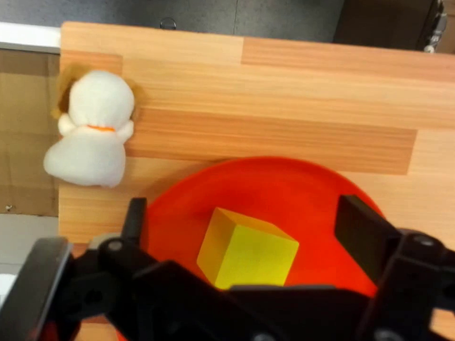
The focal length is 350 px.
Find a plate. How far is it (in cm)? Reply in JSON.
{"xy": [284, 186], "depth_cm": 24.2}
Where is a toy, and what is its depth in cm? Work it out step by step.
Pixel: (92, 142)
Endpoints: (77, 185), (114, 74)
Span in the image = √((114 − 77)² + (185 − 74)²) = 117 px
Physical span ≈ 7.2 cm
Depth = focal length × physical span / span in the image = 350 × 7.2 / 117 = 21.5 cm
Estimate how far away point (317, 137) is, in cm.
24.3
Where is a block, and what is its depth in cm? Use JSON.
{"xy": [258, 251], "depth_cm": 19.8}
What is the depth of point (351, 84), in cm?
23.7
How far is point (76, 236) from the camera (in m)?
0.256
